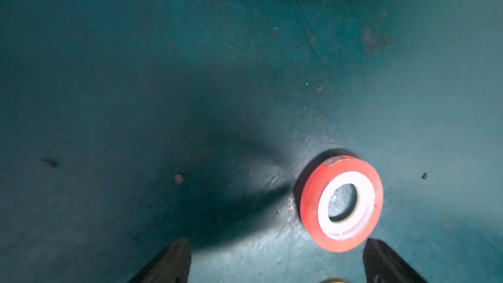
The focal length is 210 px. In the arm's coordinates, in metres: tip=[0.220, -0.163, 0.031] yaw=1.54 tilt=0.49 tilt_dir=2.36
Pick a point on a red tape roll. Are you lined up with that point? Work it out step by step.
Red tape roll: at (311, 197)
Going straight down, the gripper lands at: (265, 228)
Gap right in the image ≈ 0.025 m
Gap up in the image ≈ 0.015 m
Image right, in the arm's axes = (cos(yaw), sin(yaw)) = (cos(1.54), sin(1.54)) = (0.031, 1.000)
Image up, in the arm's axes = (-sin(yaw), cos(yaw)) = (-1.000, 0.031)
Move = gap right · image right + gap up · image up = 0.025 · (0.031, 1.000) + 0.015 · (-1.000, 0.031) = (-0.014, 0.025) m
Goal = tip + move = (0.220, -0.163) + (-0.014, 0.025) = (0.206, -0.138) m
Length of the move = √((-0.014)² + 0.025²) = 0.029 m
Lined up (within 0.02 m)? 0.029 ≥ 0.02, so no
